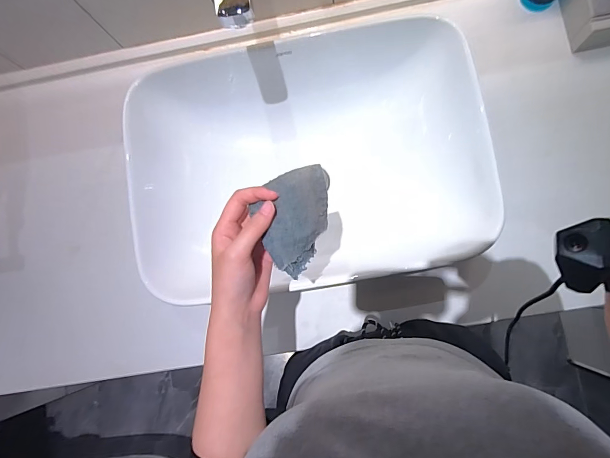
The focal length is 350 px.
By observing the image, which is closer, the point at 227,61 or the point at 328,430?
the point at 328,430

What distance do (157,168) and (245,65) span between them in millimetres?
234

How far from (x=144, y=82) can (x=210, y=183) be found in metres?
0.175

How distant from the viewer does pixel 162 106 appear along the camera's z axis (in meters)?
0.578

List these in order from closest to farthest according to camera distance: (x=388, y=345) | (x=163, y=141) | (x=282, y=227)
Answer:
(x=282, y=227) → (x=388, y=345) → (x=163, y=141)

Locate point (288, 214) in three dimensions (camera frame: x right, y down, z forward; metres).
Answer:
(-0.015, -0.013, 0.335)

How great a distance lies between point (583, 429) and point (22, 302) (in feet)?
2.817

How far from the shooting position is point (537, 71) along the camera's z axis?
617mm

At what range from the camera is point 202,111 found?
61.6 centimetres

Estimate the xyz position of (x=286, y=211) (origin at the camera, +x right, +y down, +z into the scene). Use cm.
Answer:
(-1.7, -1.6, 33.5)

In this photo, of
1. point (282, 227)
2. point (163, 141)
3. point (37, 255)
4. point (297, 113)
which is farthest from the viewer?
point (37, 255)

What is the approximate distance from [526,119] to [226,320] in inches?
24.37

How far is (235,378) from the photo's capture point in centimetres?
33.5

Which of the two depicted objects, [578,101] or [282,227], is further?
[578,101]

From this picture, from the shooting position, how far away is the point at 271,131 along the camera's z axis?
0.661 m

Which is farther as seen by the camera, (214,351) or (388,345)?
(388,345)

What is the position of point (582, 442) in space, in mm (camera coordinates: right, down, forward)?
(143, 110, 169)

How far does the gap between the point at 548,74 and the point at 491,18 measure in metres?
0.148

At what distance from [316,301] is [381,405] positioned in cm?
40.1

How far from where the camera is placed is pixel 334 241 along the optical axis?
2.004ft

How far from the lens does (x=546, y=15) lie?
0.629 meters

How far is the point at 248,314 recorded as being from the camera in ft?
1.116

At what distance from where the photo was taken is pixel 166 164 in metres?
0.584
